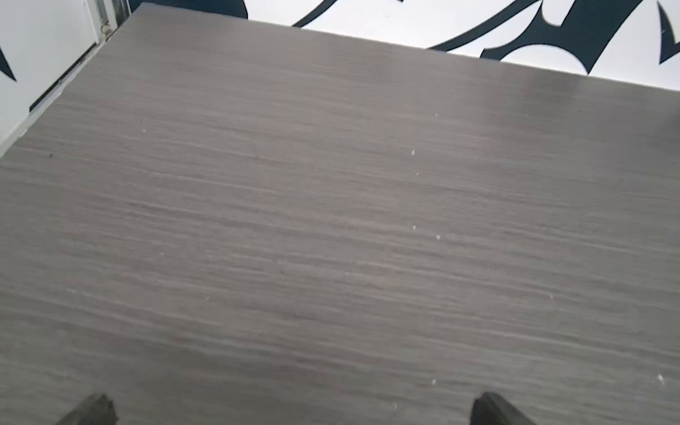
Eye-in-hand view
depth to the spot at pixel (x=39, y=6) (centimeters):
29
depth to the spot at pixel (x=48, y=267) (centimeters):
18
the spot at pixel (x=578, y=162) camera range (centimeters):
32
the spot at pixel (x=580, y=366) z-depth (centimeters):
21
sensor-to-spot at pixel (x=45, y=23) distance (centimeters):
30
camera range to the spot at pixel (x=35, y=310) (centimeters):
17
